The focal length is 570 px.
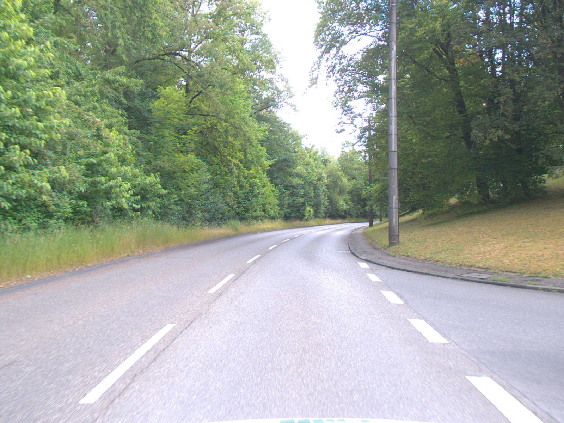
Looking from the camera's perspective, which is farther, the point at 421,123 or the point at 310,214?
the point at 310,214

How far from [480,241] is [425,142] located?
981 cm

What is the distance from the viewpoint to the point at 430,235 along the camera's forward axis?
70.7ft

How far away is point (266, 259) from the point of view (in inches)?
714

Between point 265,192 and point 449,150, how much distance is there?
2702 cm

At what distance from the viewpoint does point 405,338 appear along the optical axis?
705cm

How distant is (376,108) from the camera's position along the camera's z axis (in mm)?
26423

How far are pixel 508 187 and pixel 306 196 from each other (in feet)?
127

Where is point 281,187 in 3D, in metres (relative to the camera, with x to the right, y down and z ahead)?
(-0.05, -2.54, 61.84)

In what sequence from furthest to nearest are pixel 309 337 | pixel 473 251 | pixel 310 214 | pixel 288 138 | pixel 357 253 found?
pixel 310 214 → pixel 288 138 → pixel 357 253 → pixel 473 251 → pixel 309 337

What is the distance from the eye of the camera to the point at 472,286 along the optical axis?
12.0m

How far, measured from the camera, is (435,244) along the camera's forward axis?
60.6 ft

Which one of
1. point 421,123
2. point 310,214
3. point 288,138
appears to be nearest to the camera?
point 421,123

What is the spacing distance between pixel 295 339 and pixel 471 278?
7399mm

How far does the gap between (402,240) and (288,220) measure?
44.1 metres

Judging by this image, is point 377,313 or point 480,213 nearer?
point 377,313

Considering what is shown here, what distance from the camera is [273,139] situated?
61376 mm

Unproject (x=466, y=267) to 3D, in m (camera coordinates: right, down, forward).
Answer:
(4.67, 1.36, 14.35)

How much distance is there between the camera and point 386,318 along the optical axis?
8.39 m

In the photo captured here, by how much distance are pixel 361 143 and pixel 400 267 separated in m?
12.8

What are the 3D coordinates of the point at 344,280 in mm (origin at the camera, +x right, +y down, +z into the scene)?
(1418, 1489, 12869)

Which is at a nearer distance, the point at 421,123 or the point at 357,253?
the point at 357,253

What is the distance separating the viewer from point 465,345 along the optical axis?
6.75 m
